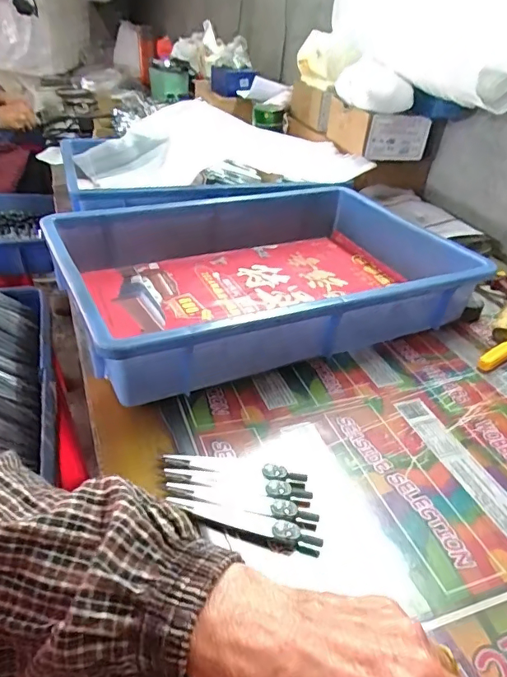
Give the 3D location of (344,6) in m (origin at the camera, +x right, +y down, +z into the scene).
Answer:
(0.160, -0.584, 0.861)

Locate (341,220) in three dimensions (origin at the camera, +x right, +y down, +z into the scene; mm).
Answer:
(131, -177, 736)

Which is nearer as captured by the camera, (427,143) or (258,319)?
(258,319)

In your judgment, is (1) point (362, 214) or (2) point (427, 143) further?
(2) point (427, 143)

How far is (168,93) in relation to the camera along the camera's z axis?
1561 millimetres

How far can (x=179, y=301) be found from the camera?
0.56m

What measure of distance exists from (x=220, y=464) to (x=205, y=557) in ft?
0.49

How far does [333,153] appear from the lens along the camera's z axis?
84.8 cm

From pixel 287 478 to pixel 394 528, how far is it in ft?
0.27

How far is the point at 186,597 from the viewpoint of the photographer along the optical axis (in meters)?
0.21

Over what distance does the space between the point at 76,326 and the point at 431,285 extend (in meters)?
0.36

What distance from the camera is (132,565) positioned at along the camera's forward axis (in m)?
0.21

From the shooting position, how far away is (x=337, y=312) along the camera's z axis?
1.467 ft

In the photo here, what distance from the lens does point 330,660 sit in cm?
19.3

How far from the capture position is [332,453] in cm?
40.0

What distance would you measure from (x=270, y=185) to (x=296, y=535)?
53.1 cm

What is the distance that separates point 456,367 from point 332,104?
1.840ft

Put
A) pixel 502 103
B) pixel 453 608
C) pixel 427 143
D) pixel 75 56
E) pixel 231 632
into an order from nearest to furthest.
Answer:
1. pixel 231 632
2. pixel 453 608
3. pixel 502 103
4. pixel 427 143
5. pixel 75 56

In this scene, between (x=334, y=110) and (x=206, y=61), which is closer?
(x=334, y=110)

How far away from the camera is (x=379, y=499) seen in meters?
0.36

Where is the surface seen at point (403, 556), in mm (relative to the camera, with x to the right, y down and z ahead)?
(99, 144, 327)

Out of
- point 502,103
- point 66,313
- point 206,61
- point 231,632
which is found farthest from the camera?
point 66,313

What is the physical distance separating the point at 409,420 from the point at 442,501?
0.276 feet
